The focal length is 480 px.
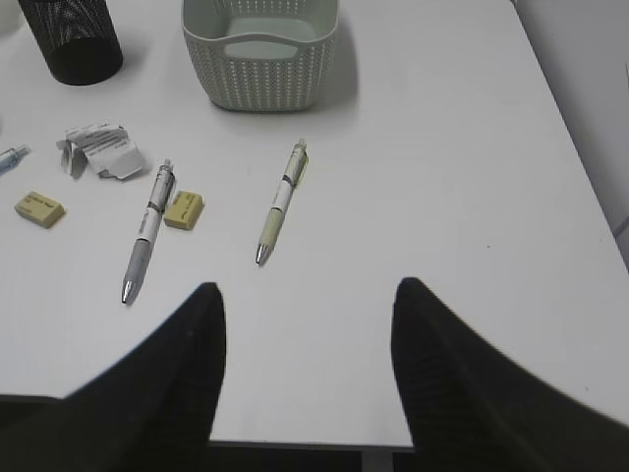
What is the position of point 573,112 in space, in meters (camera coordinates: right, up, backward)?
(0.275, 0.113, -0.521)

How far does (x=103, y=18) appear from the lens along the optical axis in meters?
0.498

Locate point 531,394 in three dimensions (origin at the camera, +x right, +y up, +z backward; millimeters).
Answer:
(32, -26, -73)

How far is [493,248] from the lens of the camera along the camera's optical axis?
0.407m

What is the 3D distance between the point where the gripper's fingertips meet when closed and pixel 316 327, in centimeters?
24.3

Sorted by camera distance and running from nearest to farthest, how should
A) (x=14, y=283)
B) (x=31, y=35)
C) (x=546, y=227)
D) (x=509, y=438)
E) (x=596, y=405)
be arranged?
(x=509, y=438) → (x=596, y=405) → (x=14, y=283) → (x=546, y=227) → (x=31, y=35)

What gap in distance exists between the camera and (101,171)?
43.2 centimetres

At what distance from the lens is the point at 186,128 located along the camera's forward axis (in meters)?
0.481

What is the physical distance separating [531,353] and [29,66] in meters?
0.565

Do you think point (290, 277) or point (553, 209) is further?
point (553, 209)

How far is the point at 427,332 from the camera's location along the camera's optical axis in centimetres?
9.3

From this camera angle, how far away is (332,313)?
365mm

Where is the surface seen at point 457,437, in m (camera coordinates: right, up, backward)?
(0.023, -0.035, -0.078)

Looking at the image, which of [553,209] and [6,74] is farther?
[6,74]

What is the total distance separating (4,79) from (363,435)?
50.2 cm

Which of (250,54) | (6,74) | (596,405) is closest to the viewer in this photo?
(596,405)

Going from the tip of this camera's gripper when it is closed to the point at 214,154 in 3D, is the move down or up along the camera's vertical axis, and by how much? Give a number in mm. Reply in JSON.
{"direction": "up", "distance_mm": 86}

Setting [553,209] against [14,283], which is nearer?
[14,283]

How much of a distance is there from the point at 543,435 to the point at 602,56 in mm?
544

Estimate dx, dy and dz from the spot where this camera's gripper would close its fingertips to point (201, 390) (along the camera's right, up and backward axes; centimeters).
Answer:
(-2.2, -1.0, 2.3)

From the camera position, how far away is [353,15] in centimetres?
61.3

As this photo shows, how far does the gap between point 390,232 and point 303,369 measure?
14.0 centimetres

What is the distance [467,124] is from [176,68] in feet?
1.051

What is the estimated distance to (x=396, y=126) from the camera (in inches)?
19.44

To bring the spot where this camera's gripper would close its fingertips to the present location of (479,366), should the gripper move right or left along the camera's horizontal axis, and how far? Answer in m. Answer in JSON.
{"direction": "right", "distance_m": 0.028}

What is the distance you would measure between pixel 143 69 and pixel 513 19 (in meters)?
0.457

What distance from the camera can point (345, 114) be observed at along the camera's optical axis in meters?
0.502
